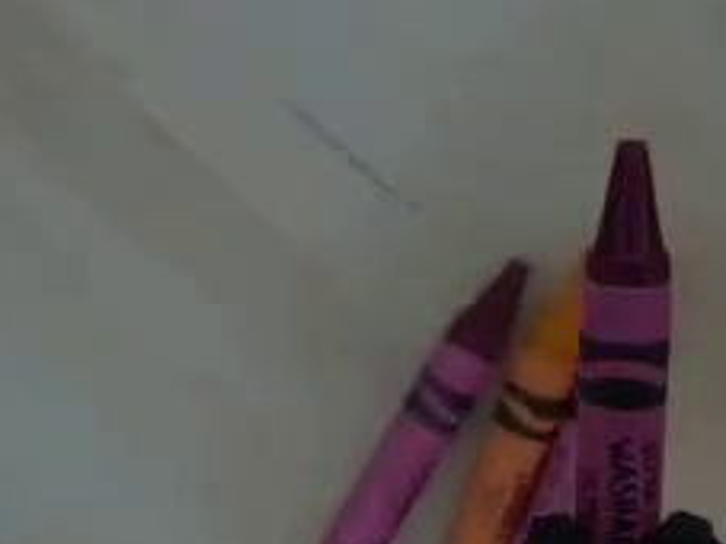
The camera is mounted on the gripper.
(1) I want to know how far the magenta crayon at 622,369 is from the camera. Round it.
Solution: 4 in
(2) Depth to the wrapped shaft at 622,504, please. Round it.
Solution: 4 in
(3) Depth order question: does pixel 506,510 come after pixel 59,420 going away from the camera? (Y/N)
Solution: N
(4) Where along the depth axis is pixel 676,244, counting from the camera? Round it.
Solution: 5 in
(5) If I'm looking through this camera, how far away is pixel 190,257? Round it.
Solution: 6 in
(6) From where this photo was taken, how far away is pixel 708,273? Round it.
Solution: 5 in
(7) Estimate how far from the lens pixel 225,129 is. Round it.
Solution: 6 in
